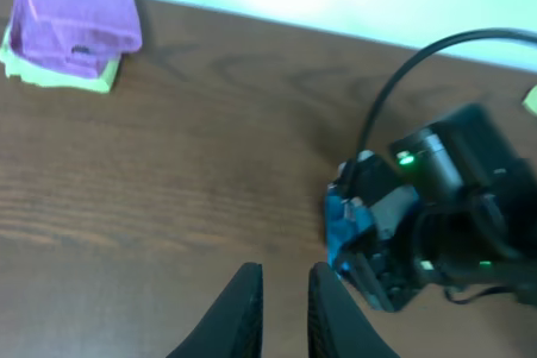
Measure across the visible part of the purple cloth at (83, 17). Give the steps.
Actual span ≈ 14.6 cm
Edges: (14, 7), (140, 27)
Apparent span = √((140 − 14)² + (27 − 7)²) = 128 px
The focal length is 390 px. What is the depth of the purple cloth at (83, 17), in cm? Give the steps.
Depth = focal length × actual span / apparent span = 390 × 14.6 / 128 = 44.5 cm
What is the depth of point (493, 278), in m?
0.246
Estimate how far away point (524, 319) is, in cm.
52.4
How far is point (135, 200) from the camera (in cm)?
44.4
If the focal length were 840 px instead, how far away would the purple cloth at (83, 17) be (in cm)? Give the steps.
Depth = focal length × actual span / apparent span = 840 × 14.6 / 128 = 95.8 cm
